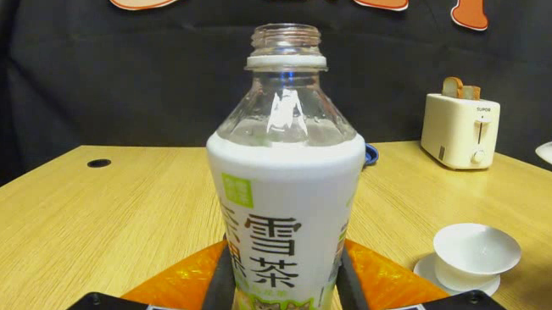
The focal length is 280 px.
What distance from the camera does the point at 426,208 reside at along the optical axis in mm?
333

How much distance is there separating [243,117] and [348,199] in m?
0.051

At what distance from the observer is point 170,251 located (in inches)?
10.26

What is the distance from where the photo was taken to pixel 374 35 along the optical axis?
54.8 centimetres

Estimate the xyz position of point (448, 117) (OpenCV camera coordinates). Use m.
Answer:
(0.366, -0.082, 0.489)

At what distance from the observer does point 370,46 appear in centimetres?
55.9

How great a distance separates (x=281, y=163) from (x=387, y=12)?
64.3 cm

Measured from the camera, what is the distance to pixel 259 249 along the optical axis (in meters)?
0.097

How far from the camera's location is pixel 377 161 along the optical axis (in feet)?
1.743

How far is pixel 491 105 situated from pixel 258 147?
0.565 m

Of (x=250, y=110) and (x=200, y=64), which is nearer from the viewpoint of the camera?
(x=250, y=110)

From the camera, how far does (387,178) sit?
44.5 centimetres

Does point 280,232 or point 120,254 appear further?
point 120,254

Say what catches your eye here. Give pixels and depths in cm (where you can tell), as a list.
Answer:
- white teacup (476, 251)
- wooden table (80, 216): 29.7 cm
- uncapped water bottle (283, 224)

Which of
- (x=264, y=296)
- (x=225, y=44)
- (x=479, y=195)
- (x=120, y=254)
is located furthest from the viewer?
(x=225, y=44)

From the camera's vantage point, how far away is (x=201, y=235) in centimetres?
29.5

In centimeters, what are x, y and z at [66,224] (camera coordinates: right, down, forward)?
(-27.5, 11.5, 26.9)

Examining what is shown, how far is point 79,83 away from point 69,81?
0.112ft
